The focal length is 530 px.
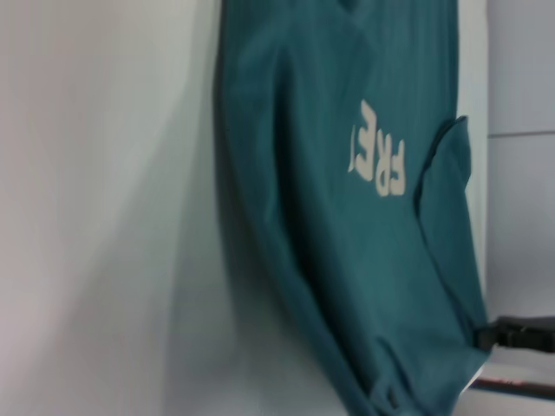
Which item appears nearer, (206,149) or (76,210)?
(76,210)

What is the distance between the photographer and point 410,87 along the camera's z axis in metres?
0.454

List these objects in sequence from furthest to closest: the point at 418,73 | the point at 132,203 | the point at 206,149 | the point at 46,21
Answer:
the point at 418,73 → the point at 206,149 → the point at 132,203 → the point at 46,21

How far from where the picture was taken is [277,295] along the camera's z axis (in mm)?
267

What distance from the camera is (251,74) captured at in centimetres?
22.9

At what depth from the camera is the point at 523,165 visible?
0.887m

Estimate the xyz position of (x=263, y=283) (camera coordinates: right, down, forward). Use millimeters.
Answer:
(-4, 35, 256)

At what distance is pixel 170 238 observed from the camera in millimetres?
200

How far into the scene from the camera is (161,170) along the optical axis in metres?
0.197

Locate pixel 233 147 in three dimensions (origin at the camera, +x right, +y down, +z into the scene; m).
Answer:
(-0.016, -0.027, 0.227)

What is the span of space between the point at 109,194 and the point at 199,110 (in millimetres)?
59

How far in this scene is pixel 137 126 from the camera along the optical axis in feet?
0.612

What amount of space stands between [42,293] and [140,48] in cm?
9.0

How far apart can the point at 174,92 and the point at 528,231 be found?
822mm

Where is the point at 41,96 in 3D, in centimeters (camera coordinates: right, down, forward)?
(-6.6, -3.3, 15.4)

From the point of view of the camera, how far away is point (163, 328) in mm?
197

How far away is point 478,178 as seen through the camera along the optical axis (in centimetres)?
80.6

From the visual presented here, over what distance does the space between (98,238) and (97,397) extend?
51 millimetres

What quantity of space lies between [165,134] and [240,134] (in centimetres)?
3.8

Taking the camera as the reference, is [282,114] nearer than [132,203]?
No

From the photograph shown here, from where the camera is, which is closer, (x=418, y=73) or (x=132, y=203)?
(x=132, y=203)

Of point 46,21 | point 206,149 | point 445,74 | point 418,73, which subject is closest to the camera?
point 46,21

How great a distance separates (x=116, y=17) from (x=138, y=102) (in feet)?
0.093
